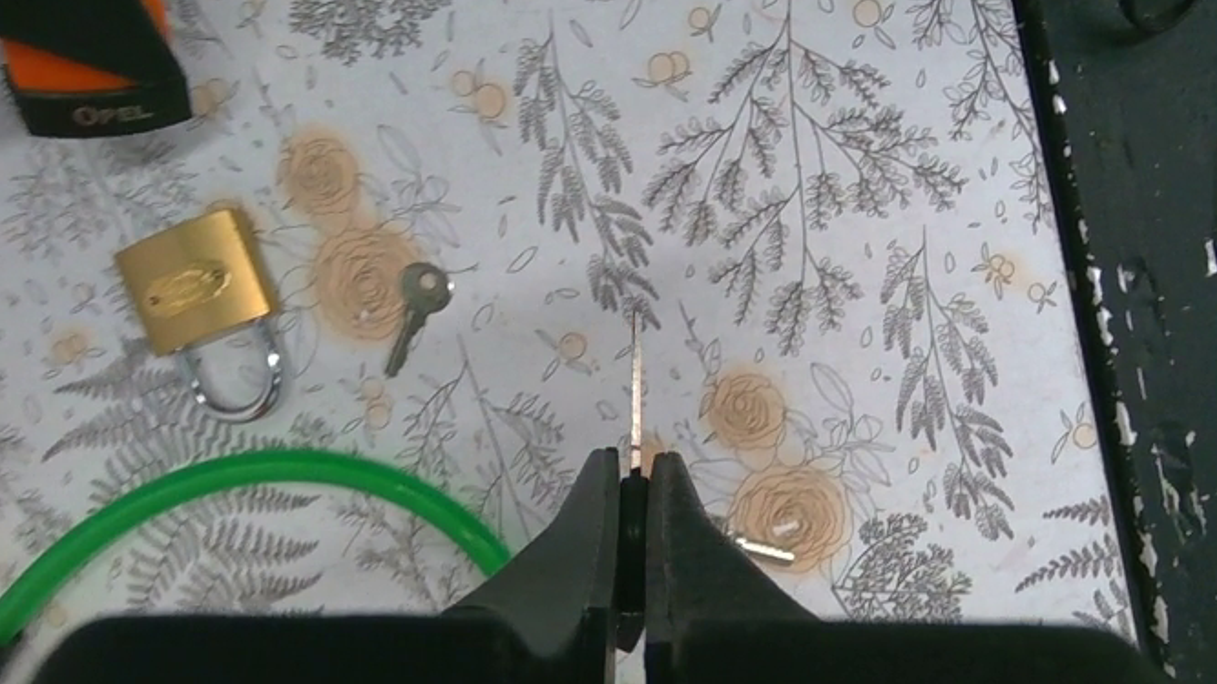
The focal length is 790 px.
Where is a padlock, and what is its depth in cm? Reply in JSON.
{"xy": [192, 272], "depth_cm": 27.0}
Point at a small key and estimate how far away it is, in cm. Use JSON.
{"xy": [422, 281], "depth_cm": 28.0}
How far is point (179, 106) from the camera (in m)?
0.25
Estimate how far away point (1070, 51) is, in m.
0.25
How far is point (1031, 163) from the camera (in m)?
0.26
